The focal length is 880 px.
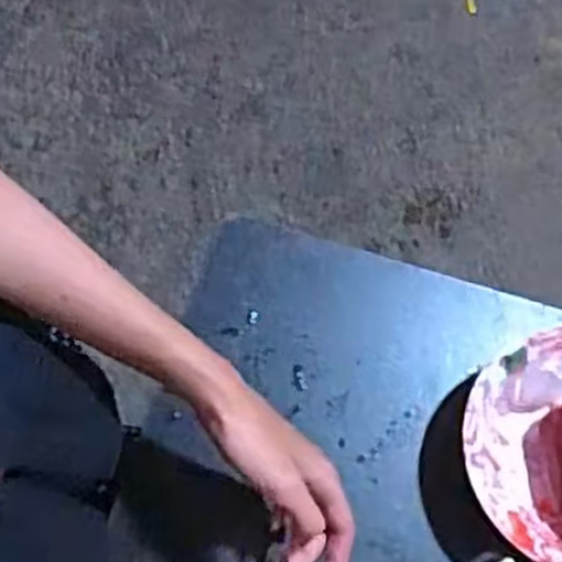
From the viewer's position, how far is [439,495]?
2.100ft

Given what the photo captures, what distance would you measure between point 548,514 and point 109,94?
1.12 meters

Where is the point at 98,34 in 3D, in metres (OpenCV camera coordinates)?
(-0.326, -0.438, 1.537)

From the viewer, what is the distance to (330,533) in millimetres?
554

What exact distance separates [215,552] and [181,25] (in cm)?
112.4

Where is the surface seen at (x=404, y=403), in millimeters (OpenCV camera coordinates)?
(89, 86, 656)

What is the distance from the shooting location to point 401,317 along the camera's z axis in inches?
26.40

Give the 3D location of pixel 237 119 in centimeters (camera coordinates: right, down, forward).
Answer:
(-7.5, -27.7, 149.4)

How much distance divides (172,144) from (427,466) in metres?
0.96

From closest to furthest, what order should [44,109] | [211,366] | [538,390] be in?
[211,366], [538,390], [44,109]

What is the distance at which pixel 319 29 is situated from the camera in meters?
1.54

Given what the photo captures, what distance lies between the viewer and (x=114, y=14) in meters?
1.55

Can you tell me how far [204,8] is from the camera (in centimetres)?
154.8

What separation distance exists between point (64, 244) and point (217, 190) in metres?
1.00

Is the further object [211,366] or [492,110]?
[492,110]

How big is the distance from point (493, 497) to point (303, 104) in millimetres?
1020

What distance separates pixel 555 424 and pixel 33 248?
0.36m

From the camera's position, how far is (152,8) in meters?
1.55

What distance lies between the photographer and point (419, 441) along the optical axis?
65.1cm

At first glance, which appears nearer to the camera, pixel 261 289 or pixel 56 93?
pixel 261 289

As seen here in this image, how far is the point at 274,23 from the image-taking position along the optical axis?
154.1 centimetres

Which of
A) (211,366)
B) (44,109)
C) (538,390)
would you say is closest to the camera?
(211,366)

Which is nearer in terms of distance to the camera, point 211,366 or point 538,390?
point 211,366
